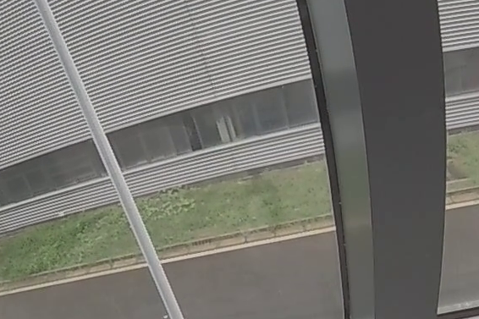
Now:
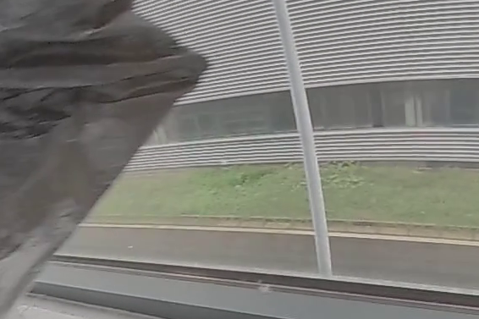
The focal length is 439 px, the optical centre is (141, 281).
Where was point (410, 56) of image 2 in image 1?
[93, 185]
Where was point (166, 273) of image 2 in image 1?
out of view
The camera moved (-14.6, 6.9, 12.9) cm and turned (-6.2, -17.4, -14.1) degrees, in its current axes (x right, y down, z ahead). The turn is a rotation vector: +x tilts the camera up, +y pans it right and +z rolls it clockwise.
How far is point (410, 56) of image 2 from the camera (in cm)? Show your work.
In image 1: (93, 185)
Lens distortion: too large to triangulate
Depth ≈ 39.1 cm
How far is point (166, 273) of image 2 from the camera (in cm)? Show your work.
In image 1: out of view, so can't triangulate
Depth ≈ 81.6 cm
